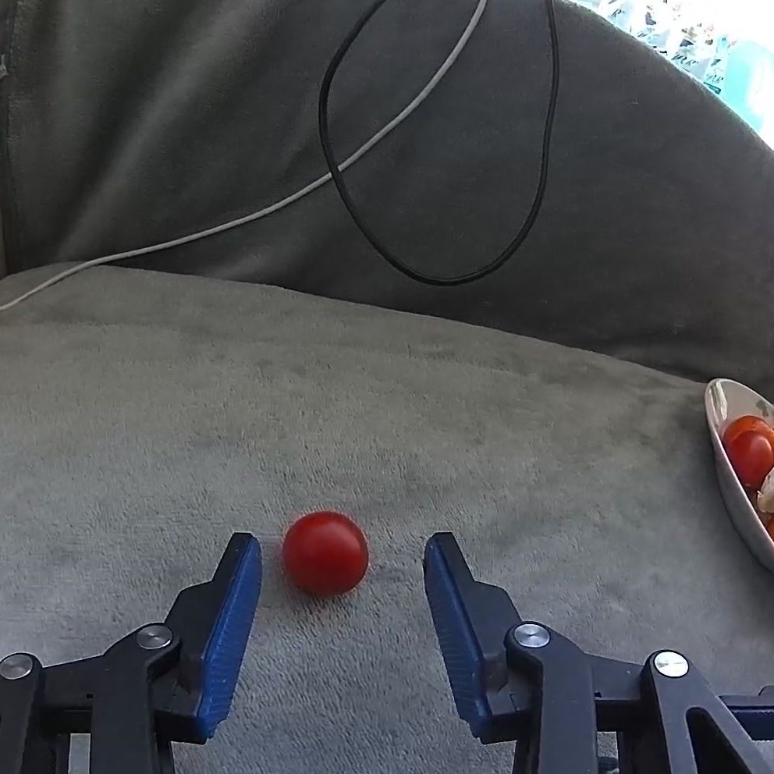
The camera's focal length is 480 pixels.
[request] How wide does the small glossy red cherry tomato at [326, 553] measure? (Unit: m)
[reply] 0.025 metres
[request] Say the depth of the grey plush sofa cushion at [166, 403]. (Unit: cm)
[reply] 17.2 centimetres
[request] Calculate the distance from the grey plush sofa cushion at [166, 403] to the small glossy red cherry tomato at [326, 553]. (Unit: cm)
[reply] 8.6 centimetres
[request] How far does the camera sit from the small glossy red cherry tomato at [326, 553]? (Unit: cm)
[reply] 13.1 centimetres
